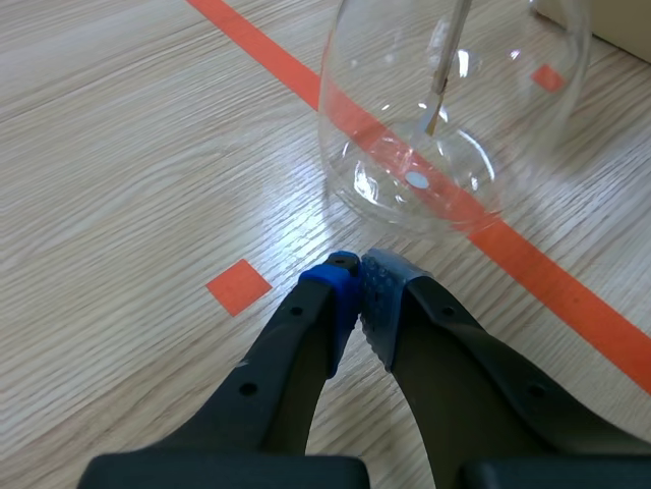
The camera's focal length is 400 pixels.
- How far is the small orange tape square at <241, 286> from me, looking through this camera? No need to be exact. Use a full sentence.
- In this image, the depth of the small orange tape square at <241, 286> is roughly 17 centimetres.
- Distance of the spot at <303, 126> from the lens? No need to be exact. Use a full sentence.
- The spot at <303, 126> is at a depth of 21 centimetres.
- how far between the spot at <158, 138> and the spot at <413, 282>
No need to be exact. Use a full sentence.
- The direct distance between the spot at <158, 138> and the spot at <413, 282> works out to 17 centimetres.
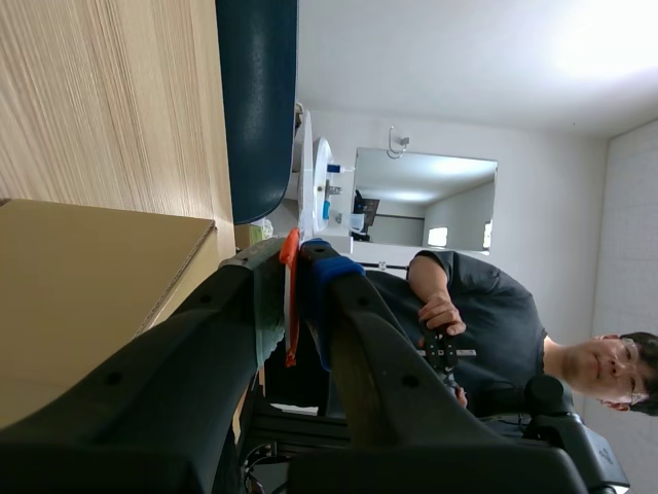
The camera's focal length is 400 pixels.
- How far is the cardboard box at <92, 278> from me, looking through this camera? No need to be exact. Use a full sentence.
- In this image, the depth of the cardboard box at <92, 278> is roughly 15 centimetres.
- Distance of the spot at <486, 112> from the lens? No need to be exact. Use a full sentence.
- The spot at <486, 112> is at a depth of 240 centimetres.
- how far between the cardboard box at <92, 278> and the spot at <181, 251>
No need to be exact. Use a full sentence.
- The direct distance between the cardboard box at <92, 278> and the spot at <181, 251> works out to 3 centimetres.
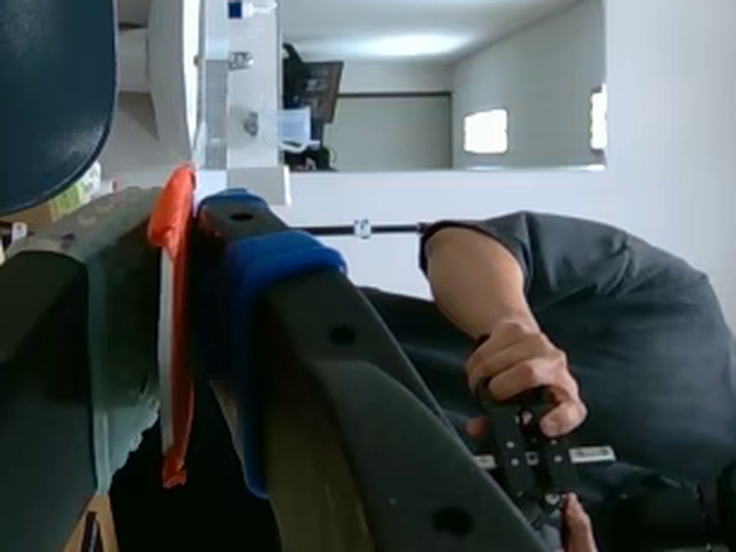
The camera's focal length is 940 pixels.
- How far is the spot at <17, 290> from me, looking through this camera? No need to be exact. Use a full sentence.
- In this image, the depth of the spot at <17, 290> is roughly 9 centimetres.
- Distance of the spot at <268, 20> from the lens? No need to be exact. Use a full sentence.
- The spot at <268, 20> is at a depth of 252 centimetres.
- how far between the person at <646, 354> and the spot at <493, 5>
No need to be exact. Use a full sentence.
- The direct distance between the person at <646, 354> and the spot at <493, 5> works out to 192 centimetres.
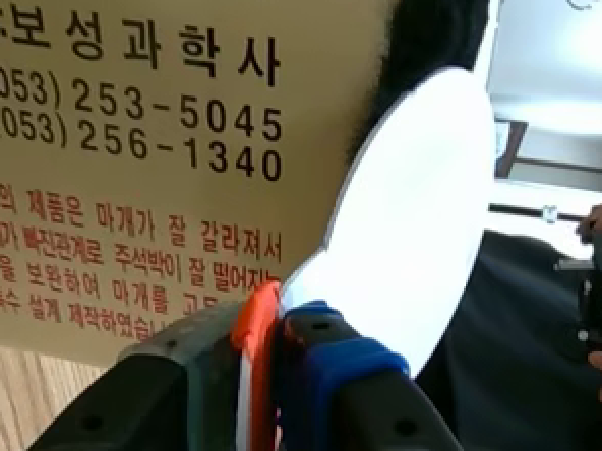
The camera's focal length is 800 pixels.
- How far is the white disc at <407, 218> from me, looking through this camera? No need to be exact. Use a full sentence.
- In this image, the depth of the white disc at <407, 218> is roughly 16 centimetres.
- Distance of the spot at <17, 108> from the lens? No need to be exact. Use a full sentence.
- The spot at <17, 108> is at a depth of 15 centimetres.
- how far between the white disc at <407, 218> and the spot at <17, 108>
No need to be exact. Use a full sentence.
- The direct distance between the white disc at <407, 218> and the spot at <17, 108> works out to 7 centimetres.
